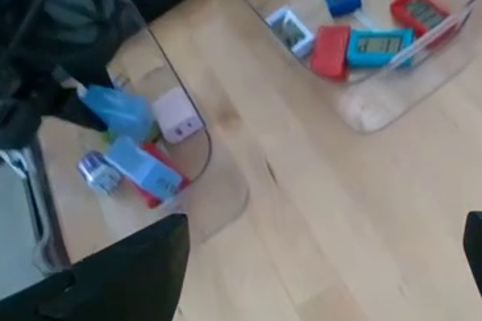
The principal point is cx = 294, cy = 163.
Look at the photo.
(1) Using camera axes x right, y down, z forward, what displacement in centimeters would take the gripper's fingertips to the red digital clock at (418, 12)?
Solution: (11.7, -16.8, 32.1)
